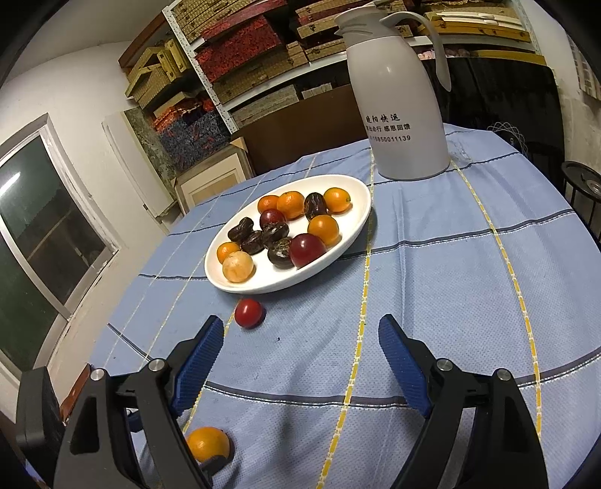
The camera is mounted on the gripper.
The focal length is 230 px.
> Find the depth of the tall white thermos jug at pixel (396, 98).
around 0.251 m
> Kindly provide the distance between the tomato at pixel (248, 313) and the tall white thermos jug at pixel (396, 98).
around 0.341 m
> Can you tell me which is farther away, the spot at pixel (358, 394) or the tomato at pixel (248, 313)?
the tomato at pixel (248, 313)
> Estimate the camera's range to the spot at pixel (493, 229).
around 0.192 m
